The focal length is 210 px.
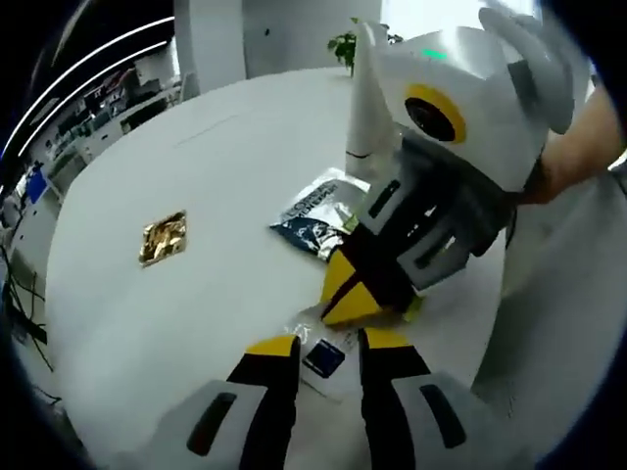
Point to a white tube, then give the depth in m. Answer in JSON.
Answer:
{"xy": [366, 107], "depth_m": 0.172}

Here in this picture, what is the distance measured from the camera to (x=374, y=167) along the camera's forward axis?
242 mm

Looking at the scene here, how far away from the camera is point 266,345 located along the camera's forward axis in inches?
3.35

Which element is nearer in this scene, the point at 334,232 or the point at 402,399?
the point at 402,399

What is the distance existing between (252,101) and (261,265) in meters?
0.556

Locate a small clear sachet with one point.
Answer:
(324, 358)

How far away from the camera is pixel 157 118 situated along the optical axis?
0.561 m

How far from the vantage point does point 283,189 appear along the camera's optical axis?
0.763ft

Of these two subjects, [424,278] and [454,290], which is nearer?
[424,278]

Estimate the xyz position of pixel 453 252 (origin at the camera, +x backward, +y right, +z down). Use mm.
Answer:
(-85, 65, 8)

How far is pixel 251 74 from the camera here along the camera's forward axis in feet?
8.641

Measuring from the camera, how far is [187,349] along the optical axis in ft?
0.395

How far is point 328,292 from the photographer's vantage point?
13.1cm

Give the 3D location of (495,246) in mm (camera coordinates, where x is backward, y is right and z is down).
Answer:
(-182, 214, 14)

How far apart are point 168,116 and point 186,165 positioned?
572 millimetres

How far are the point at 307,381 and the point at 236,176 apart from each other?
24.4 centimetres

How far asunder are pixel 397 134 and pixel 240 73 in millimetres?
3062

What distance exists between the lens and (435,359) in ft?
0.385

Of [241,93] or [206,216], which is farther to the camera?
[241,93]

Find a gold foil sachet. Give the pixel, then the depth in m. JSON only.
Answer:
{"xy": [164, 239], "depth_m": 0.186}

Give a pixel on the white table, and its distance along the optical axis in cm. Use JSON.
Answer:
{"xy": [196, 313], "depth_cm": 14.0}
